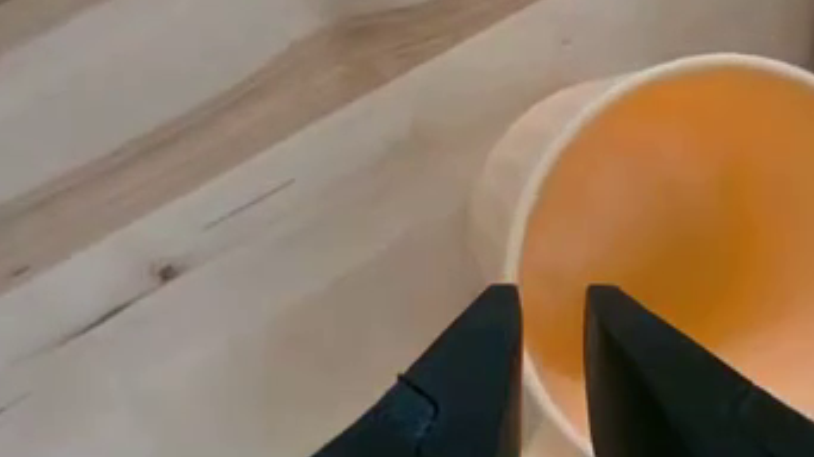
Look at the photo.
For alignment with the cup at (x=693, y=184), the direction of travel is right.
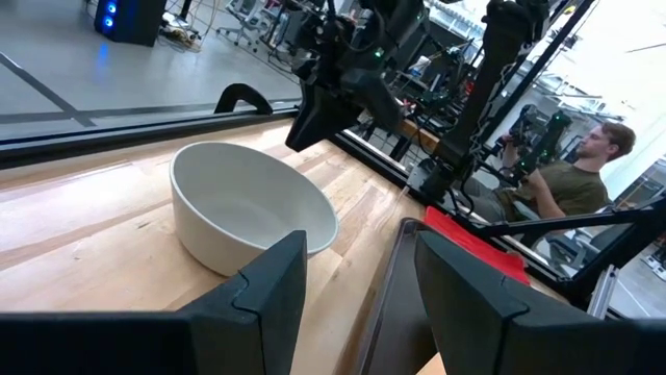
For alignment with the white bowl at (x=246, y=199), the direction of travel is left.
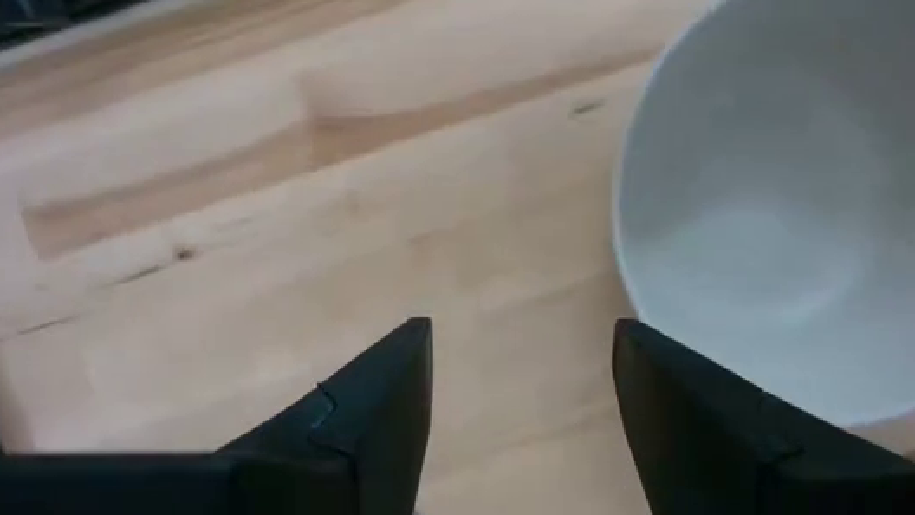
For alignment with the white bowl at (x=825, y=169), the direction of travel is right.
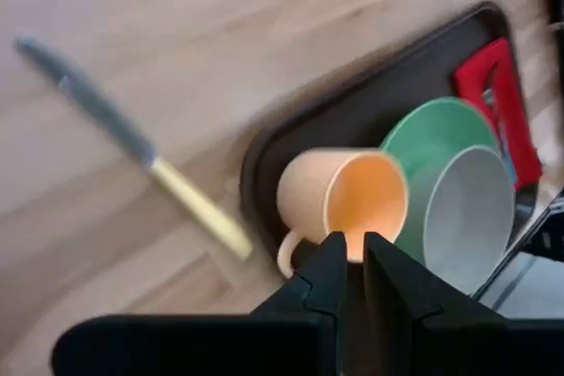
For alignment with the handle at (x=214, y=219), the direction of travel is left.
